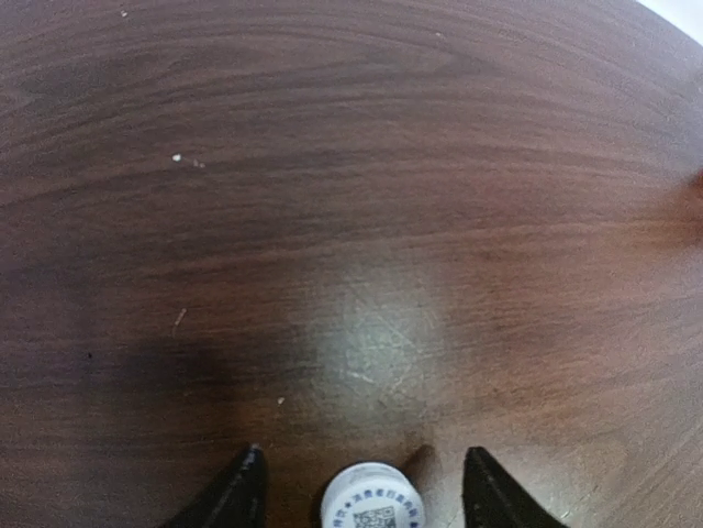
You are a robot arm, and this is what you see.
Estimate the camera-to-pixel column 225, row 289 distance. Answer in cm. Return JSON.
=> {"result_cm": 11}
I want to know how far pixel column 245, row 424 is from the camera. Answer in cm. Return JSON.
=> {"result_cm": 10}
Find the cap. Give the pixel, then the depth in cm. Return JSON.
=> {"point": [374, 504], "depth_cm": 9}
